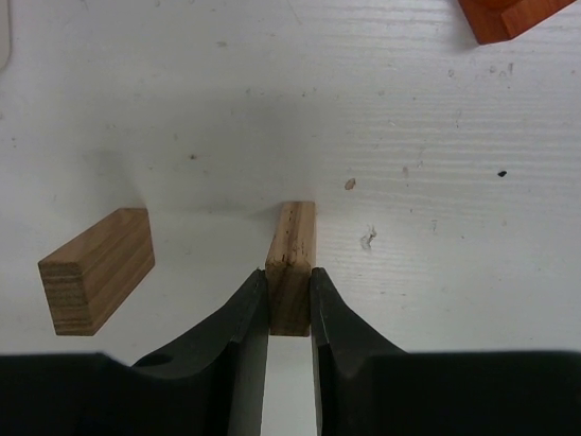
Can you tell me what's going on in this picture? A dark two-fingered gripper is positioned around a brown wooden block on a pale, marked surface, with another wooden block to the left and part of a reddish-orange object at the top right.
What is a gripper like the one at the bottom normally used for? It is used for grasping, holding and moving objects.
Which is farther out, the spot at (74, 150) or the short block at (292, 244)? The spot at (74, 150).
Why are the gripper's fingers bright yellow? They aren't yellow; the gripper's fingers are black.
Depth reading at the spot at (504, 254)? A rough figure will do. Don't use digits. Nineteen centimetres.
